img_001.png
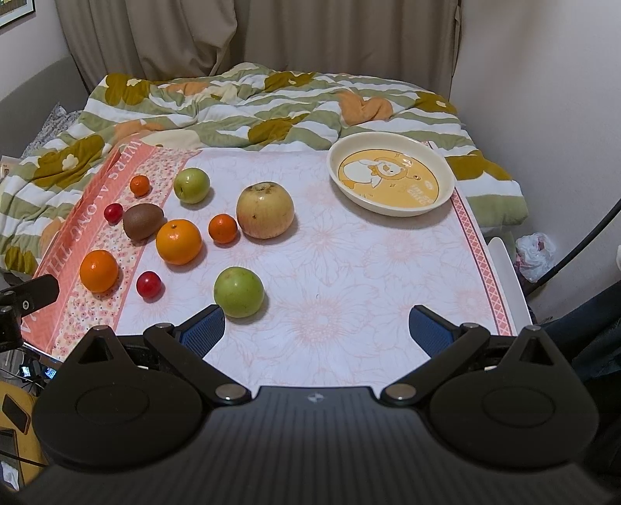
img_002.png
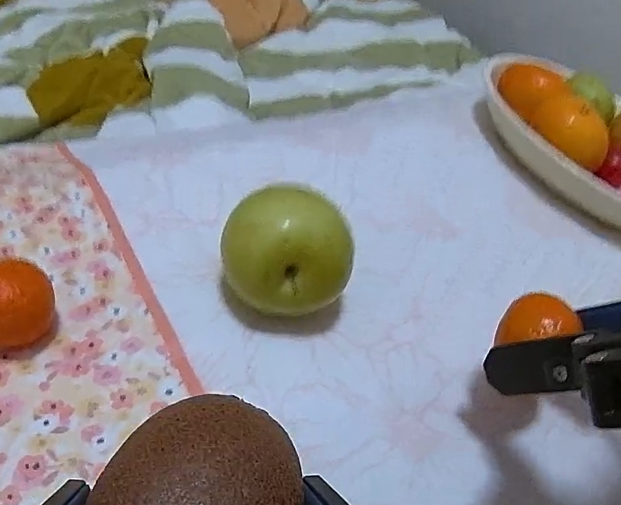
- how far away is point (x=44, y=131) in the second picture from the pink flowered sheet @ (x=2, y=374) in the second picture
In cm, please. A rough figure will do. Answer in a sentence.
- In the real scene, the pink flowered sheet @ (x=2, y=374) in the second picture and point (x=44, y=131) in the second picture are separated by 50 cm, point to point.
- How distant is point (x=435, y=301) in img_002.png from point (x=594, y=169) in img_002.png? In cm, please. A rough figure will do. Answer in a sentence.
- Between point (x=594, y=169) in img_002.png and point (x=435, y=301) in img_002.png, the distance is 19 cm.
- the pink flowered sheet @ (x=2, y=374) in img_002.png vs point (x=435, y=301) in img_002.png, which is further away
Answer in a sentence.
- Seen from the camera, of the pink flowered sheet @ (x=2, y=374) in img_002.png and point (x=435, y=301) in img_002.png the further one is point (x=435, y=301) in img_002.png.
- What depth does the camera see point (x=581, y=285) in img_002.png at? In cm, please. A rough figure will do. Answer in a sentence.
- Point (x=581, y=285) in img_002.png is at a depth of 32 cm.
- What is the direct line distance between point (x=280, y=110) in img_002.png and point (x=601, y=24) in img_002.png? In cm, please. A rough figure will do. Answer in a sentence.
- The Euclidean distance from point (x=280, y=110) in img_002.png to point (x=601, y=24) in img_002.png measures 65 cm.
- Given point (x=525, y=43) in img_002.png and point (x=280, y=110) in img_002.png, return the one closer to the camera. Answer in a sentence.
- Depth-wise, of point (x=525, y=43) in img_002.png and point (x=280, y=110) in img_002.png, the nearer is point (x=280, y=110) in img_002.png.
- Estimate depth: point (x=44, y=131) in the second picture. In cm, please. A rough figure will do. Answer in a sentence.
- The estimated depth of point (x=44, y=131) in the second picture from the camera is 62 cm.
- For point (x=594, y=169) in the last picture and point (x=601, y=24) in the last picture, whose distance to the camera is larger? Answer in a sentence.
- Measured from the camera, the farther of point (x=594, y=169) in the last picture and point (x=601, y=24) in the last picture is point (x=601, y=24) in the last picture.
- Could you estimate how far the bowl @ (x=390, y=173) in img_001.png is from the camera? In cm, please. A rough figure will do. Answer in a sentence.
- By my estimate, the bowl @ (x=390, y=173) in img_001.png is 45 cm from the camera.
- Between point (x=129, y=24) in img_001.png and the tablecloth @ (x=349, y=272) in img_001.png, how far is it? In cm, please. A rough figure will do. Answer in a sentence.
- distance from the tablecloth @ (x=349, y=272) in img_001.png to point (x=129, y=24) in img_001.png is roughly 167 cm
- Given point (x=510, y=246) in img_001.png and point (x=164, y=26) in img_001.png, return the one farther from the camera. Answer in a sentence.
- Between point (x=510, y=246) in img_001.png and point (x=164, y=26) in img_001.png, the one lying at greater depth is point (x=164, y=26) in img_001.png.
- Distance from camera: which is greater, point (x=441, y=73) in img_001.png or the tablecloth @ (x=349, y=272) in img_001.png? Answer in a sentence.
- Of point (x=441, y=73) in img_001.png and the tablecloth @ (x=349, y=272) in img_001.png, the one farther from the camera is point (x=441, y=73) in img_001.png.
